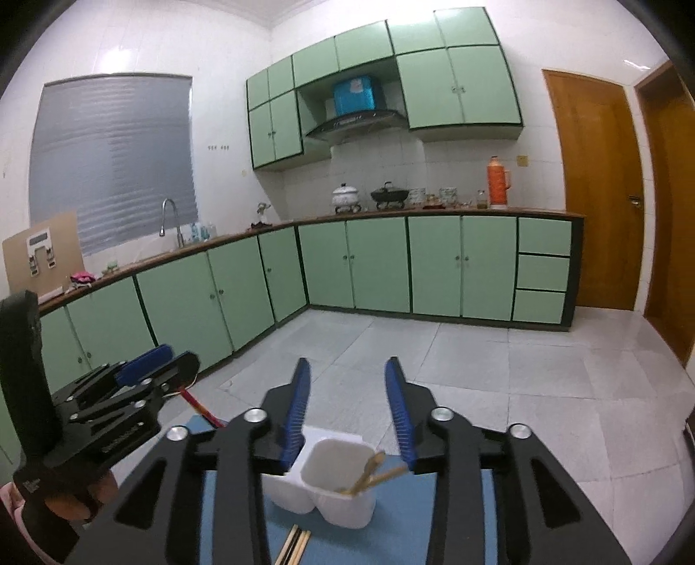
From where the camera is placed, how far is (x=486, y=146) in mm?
1679

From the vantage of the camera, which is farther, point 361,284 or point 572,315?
point 361,284

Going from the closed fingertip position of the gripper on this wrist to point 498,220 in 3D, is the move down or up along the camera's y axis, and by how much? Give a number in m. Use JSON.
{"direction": "up", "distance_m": 0.499}

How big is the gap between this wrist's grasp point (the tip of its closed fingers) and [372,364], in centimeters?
139.8

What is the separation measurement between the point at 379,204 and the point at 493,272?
104.2cm

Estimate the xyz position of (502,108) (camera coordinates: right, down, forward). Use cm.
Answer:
(99.0, -119.6, 117.7)

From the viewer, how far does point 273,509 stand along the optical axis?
0.276 metres

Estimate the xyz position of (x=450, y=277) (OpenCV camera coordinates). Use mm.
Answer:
(689, -125, 1695)

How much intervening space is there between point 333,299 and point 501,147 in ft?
6.279

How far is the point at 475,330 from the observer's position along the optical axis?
5.435ft

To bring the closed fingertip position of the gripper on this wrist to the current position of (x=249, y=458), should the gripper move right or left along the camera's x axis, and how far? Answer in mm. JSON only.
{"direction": "left", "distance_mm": 29}

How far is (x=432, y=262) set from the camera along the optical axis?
1.724 m

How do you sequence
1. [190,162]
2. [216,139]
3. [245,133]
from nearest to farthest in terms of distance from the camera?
1. [190,162]
2. [216,139]
3. [245,133]

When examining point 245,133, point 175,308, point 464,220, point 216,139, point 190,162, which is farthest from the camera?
point 245,133

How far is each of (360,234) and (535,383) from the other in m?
1.503

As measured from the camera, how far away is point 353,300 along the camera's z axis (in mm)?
2162

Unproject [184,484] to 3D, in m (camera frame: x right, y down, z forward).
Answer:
(-0.047, 0.054, 0.051)

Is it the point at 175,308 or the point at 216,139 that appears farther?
the point at 216,139

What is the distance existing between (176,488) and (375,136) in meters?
2.542

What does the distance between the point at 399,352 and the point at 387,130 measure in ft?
6.047

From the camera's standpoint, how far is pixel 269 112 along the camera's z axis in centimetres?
198.5

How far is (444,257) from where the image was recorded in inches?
65.77

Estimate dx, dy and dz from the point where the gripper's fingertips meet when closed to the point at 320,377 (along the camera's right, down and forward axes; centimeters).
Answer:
(-15.2, 41.2, 129.6)

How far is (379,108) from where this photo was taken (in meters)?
1.813

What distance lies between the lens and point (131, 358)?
1.046m

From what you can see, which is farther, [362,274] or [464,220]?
[362,274]

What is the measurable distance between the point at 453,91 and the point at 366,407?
77.55 inches
